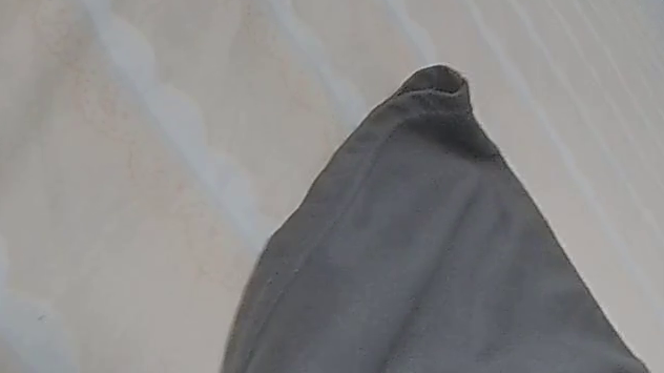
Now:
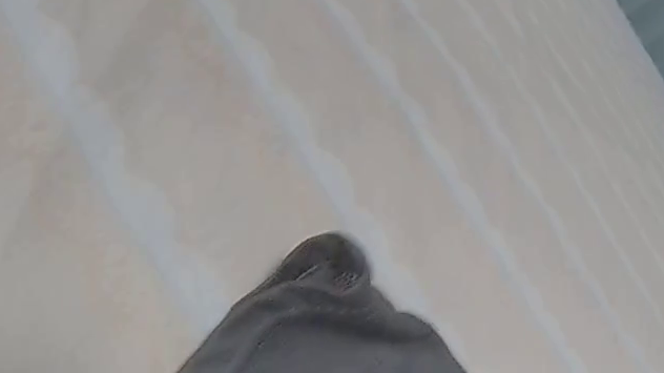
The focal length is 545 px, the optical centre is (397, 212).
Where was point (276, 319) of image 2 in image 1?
[399, 122]
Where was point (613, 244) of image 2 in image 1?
[628, 137]
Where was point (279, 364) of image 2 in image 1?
[404, 151]
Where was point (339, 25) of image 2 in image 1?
out of view
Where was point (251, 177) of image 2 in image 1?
[370, 34]
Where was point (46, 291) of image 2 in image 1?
[256, 83]
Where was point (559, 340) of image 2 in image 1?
[589, 194]
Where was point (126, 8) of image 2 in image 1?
out of view
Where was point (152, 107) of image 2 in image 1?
out of view
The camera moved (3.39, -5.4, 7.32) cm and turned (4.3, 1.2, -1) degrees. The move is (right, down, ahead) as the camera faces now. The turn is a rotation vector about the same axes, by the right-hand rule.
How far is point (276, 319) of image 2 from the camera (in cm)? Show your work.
Same point in image 1: (399, 122)
Lens distortion: small
Without the rotation = (399, 122) rotated by (-4.3, -1.2, 1) degrees = (389, 164)
Disparity in y = 164 - 319 = -155 px
Pixels from centre = 164 - 212 = -48 px
Depth = (focal length * move down - pixels from centre * move ahead) / disparity = (545 * (-5.4) - (-48) * 7.32) / (-155) = (-2943 - (-351.36)) / (-155) = -2591.64 / (-155) = 16.7 cm
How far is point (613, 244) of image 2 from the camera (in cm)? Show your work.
Same point in image 1: (628, 137)
Lens distortion: too large to triangulate
Depth ~ 41.0 cm
